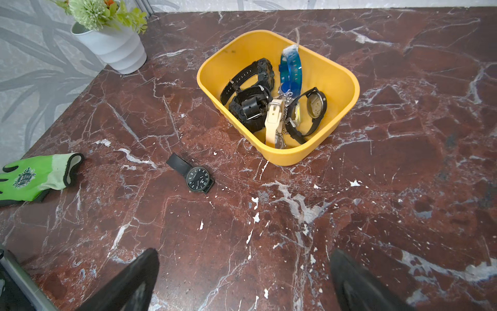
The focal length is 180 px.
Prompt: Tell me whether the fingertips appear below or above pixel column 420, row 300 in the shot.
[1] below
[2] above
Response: 2

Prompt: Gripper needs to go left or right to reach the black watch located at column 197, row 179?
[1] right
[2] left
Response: 2

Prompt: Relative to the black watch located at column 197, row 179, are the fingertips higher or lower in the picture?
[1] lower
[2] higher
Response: 1

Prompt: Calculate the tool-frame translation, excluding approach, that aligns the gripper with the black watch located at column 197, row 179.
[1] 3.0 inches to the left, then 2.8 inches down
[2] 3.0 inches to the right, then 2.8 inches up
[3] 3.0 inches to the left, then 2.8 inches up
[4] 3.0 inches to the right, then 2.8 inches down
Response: 1

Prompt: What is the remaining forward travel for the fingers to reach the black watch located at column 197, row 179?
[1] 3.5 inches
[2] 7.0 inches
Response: 2

